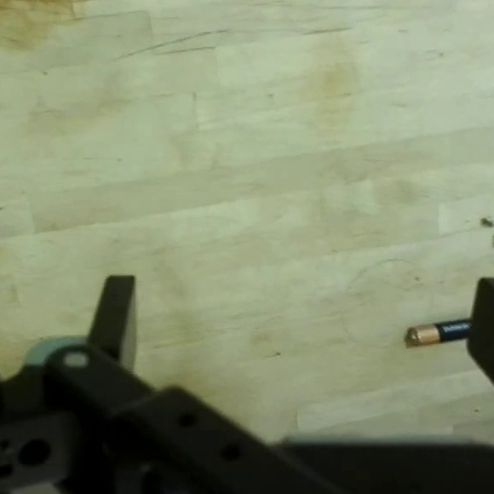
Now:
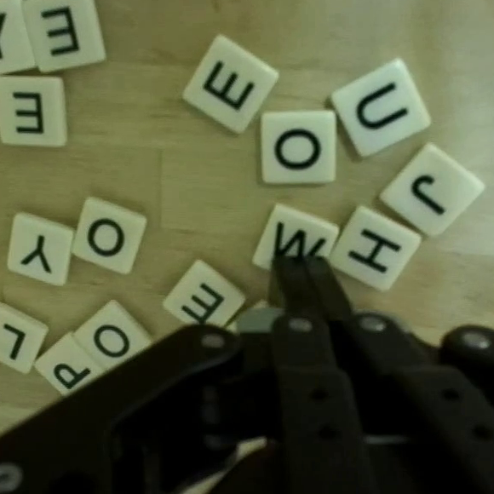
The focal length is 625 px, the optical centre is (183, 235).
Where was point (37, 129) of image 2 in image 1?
out of view
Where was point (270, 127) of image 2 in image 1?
out of view
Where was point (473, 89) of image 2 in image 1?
out of view
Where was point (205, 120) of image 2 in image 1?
out of view
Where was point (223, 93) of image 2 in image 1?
out of view
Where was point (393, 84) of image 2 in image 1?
out of view
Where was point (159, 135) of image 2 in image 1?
out of view
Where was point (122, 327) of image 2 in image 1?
out of view
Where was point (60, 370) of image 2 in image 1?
out of view
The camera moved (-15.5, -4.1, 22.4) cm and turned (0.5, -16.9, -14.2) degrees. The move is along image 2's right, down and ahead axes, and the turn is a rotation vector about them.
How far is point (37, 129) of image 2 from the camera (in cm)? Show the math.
In image 1: out of view, so can't triangulate
Depth ≈ 17.4 cm
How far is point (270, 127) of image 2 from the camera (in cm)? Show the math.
In image 1: out of view, so can't triangulate
Depth ≈ 16.2 cm
